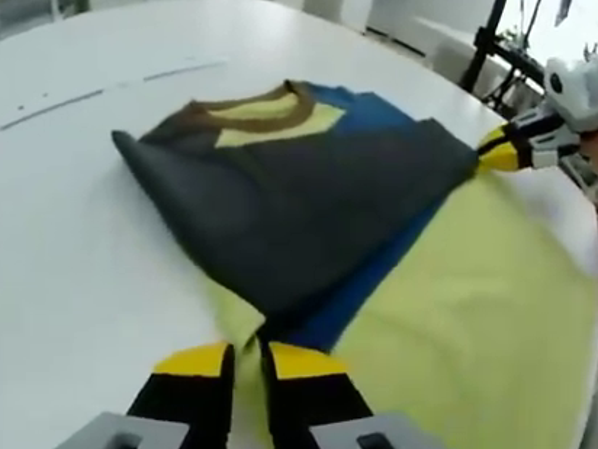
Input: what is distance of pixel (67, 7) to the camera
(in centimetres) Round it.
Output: 127
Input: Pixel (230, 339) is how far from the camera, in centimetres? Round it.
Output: 14
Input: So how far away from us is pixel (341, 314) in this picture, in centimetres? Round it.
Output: 16
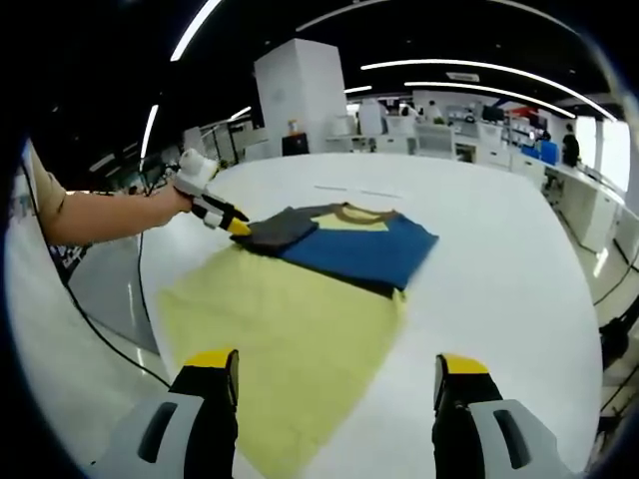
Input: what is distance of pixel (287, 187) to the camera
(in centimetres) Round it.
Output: 71
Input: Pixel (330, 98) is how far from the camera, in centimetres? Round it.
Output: 261
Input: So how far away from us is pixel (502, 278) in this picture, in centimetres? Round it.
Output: 22
